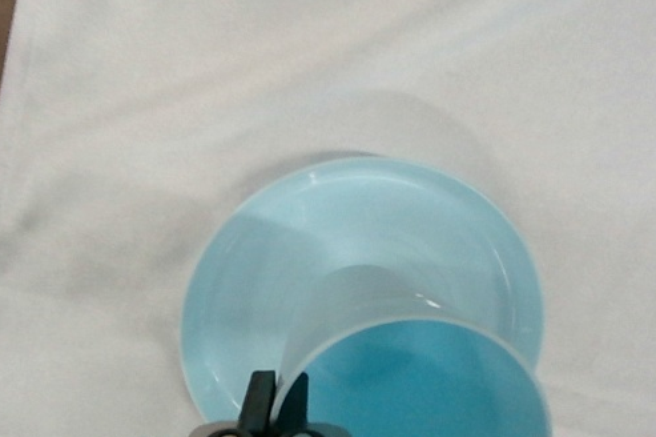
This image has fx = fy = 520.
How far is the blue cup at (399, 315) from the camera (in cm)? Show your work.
Real size ≈ 18.8 cm
Endpoints: (200, 260), (537, 354)
Size in the image = √((537 - 200)² + (354 - 260)²) = 350 px
Depth = focal length · real size / size in the image = 520 · 18.8 / 350 = 27.9 cm
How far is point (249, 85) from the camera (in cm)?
24.5
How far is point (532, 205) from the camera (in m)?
0.27
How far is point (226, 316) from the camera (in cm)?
26.3
